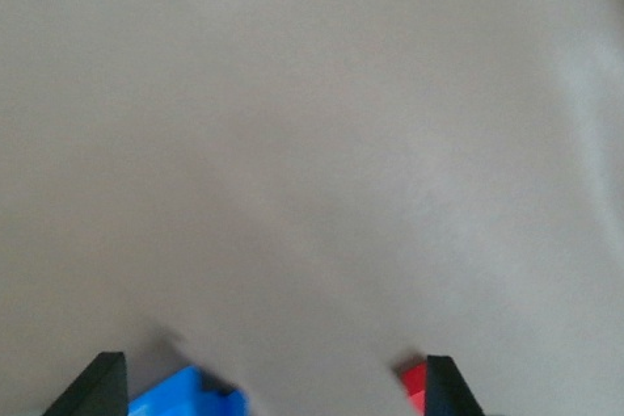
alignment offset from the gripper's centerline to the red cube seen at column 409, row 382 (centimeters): right: 11.8; down: 16.4
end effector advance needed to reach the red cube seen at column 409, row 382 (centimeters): 34.9
